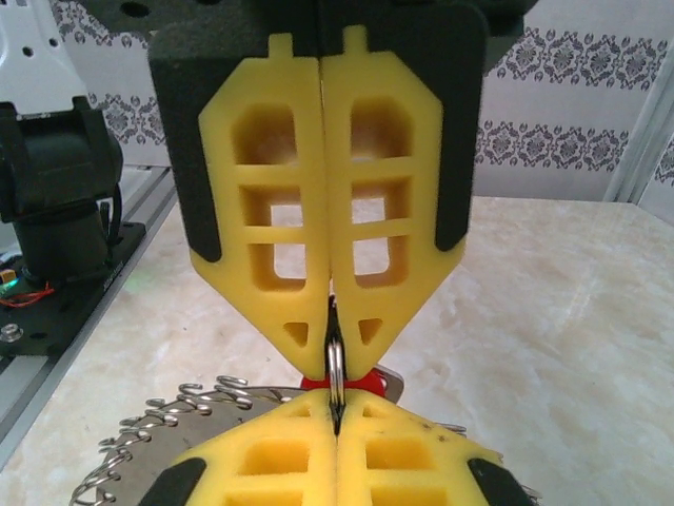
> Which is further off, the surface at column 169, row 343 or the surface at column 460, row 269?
The surface at column 460, row 269 lies farther out.
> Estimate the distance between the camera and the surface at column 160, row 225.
About 0.474 m.
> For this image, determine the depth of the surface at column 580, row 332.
That's 0.361 m.
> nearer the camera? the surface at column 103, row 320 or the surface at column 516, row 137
I'd say the surface at column 103, row 320.
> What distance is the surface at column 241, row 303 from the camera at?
Somewhere near 0.081 m.
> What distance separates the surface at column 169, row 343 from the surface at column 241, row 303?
About 0.258 m apart.
